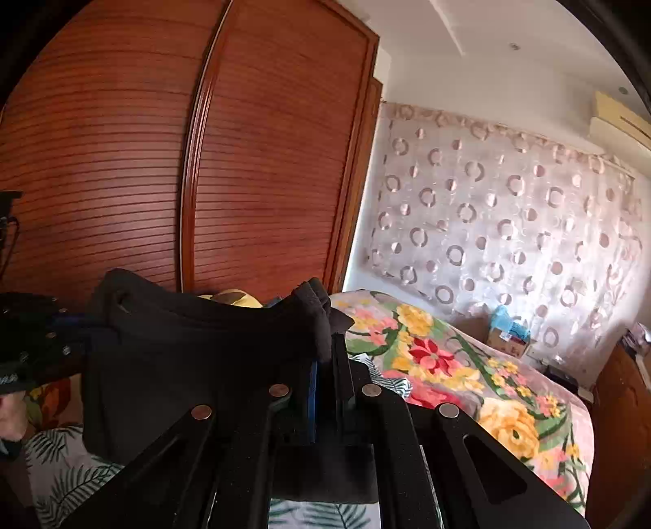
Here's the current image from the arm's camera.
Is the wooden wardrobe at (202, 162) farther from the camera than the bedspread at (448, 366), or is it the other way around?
The bedspread.
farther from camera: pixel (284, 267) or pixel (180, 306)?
The more distant is pixel (284, 267).
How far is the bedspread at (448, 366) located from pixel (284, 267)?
They're about 783 millimetres apart.
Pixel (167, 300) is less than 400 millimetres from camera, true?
yes
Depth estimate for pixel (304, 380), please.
Pixel (304, 380) sits about 88 millimetres away.
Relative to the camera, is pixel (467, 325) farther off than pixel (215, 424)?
yes
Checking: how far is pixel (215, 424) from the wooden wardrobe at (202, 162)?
About 768 millimetres apart.
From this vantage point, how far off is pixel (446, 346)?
Looks like 974 millimetres.
